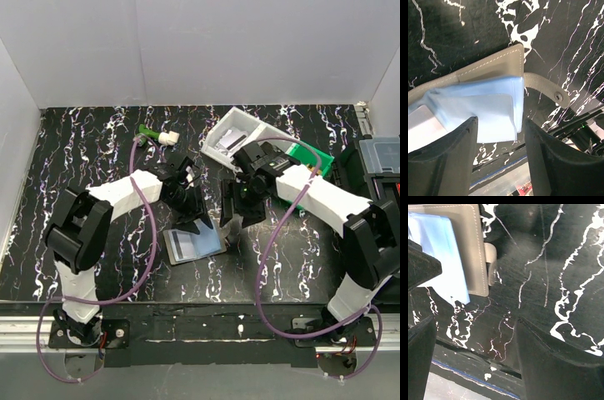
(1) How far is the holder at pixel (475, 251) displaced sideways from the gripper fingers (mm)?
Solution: right: 1
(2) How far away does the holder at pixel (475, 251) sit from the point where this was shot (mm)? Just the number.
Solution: 201
